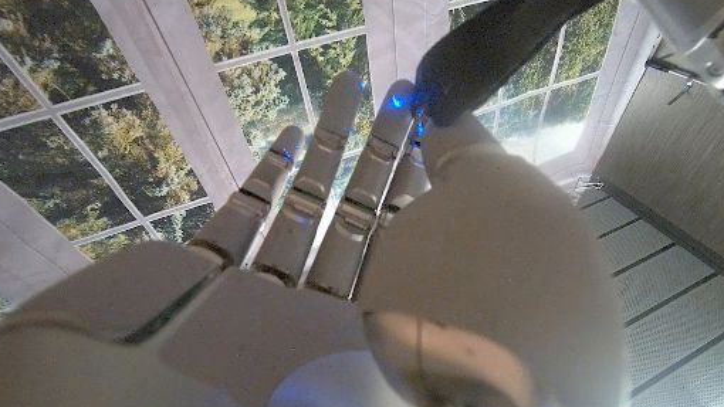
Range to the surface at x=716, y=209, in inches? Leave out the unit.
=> 56.4
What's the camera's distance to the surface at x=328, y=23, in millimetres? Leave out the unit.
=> 478
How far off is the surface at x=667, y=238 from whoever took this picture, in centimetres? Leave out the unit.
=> 163.0
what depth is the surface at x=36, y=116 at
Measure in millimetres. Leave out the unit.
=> 427
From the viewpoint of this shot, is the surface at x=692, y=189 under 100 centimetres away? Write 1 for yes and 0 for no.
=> 0
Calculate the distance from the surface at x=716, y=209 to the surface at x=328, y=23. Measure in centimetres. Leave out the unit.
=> 195.8
